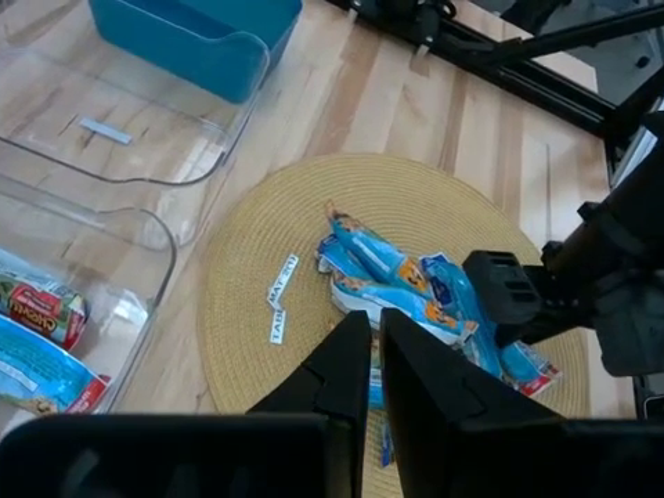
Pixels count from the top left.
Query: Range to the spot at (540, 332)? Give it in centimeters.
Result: Roughly 36.2 centimeters
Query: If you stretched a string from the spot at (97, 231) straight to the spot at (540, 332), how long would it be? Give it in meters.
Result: Roughly 0.364 meters
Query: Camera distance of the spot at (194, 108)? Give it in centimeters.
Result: Roughly 44.7 centimeters
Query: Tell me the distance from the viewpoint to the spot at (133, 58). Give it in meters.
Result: Roughly 0.454 meters
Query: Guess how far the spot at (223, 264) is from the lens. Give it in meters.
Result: Roughly 0.373 meters
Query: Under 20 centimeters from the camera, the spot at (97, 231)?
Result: No
